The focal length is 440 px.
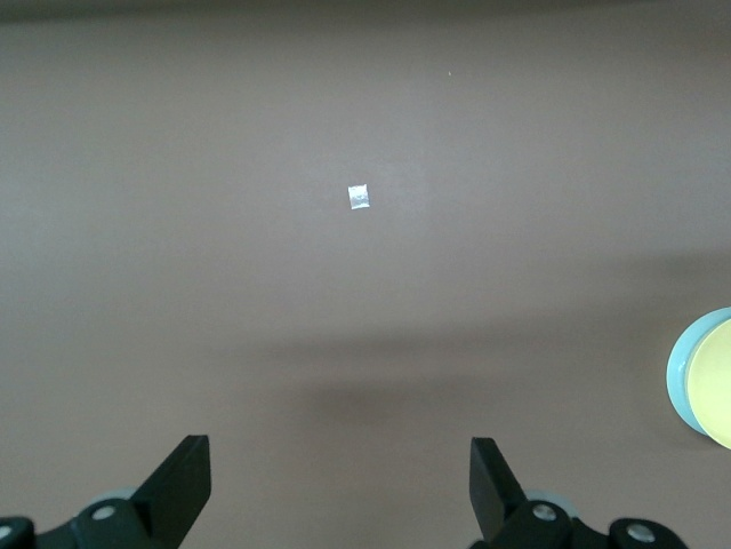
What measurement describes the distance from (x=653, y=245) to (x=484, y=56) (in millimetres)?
327

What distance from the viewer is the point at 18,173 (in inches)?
23.19

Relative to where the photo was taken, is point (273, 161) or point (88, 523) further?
point (273, 161)

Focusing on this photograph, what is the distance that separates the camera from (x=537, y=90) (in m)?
0.560

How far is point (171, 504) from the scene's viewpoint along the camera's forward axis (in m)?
0.122

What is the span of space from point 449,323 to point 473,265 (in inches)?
3.21

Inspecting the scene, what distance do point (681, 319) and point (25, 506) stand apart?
93.9 cm

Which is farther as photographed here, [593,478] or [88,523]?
[593,478]

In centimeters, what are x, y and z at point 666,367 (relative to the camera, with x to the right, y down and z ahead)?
(39.5, 11.7, 58.2)

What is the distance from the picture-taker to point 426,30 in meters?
0.559

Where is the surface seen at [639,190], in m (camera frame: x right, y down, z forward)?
(0.348, -0.115, 0.565)

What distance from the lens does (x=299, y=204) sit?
0.581 meters

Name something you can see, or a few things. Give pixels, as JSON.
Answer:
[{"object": "yellow plate", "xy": [717, 395]}]

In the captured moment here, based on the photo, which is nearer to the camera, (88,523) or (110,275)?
(88,523)

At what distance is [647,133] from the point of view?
1.836 feet

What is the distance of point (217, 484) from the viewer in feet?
2.013

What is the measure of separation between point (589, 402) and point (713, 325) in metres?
0.179

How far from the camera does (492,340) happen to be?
0.586 m
